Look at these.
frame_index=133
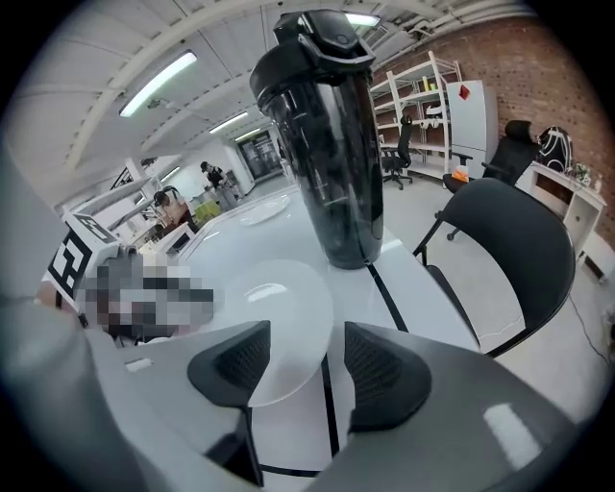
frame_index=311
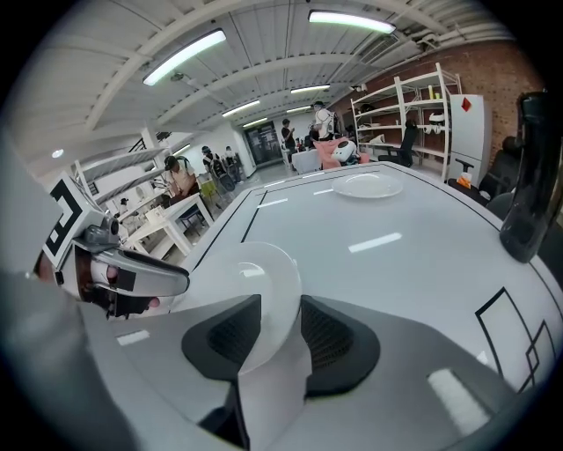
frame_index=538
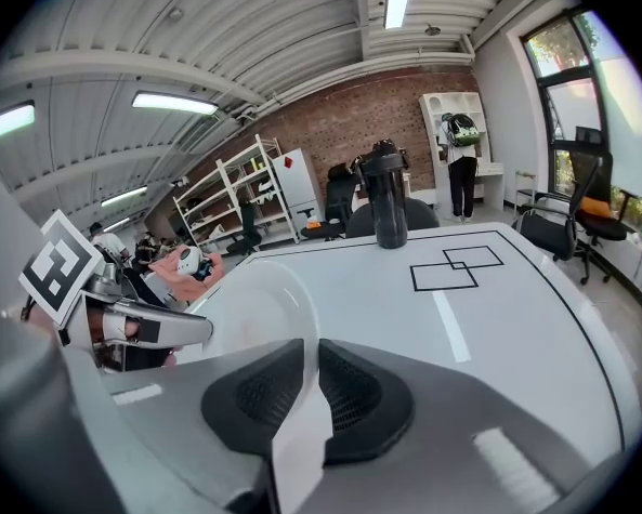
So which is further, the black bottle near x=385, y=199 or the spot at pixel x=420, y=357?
The black bottle near x=385, y=199, it's more distant.
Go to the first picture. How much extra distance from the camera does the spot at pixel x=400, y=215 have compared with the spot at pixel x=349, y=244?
I'd say 138 cm.
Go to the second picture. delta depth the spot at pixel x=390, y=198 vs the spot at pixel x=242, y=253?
by 5 cm
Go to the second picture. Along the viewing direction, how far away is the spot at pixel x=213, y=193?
Its depth is about 378 cm.
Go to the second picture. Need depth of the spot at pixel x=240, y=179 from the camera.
540 cm.
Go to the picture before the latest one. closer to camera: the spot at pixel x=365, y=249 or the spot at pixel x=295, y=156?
Closer: the spot at pixel x=365, y=249
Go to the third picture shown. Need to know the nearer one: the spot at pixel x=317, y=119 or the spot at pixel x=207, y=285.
The spot at pixel x=207, y=285 is closest.
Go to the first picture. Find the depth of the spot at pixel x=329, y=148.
It's about 8 cm away.
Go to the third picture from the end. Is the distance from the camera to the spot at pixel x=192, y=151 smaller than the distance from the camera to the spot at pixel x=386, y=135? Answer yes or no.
No.
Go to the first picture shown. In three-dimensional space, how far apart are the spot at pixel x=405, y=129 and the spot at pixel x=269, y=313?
Looks like 280 cm.
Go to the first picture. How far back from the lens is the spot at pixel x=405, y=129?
Roughly 156 cm from the viewpoint.
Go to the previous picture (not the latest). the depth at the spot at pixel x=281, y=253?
Roughly 13 cm from the viewpoint.
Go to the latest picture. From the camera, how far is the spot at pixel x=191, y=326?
Somewhere near 12 cm.
